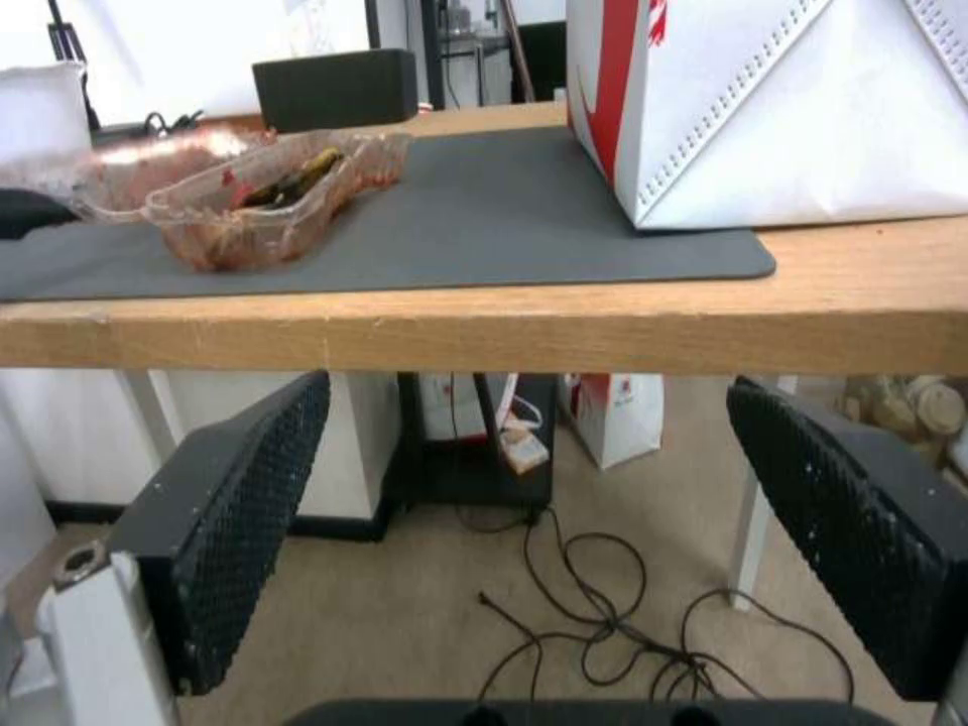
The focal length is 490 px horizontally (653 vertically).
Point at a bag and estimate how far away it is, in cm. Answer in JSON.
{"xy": [751, 112], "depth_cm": 23.7}
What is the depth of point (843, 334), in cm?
18.7
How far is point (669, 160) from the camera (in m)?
0.244
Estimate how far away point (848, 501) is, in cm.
8.2
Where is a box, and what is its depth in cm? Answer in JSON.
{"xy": [616, 409], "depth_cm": 132.3}
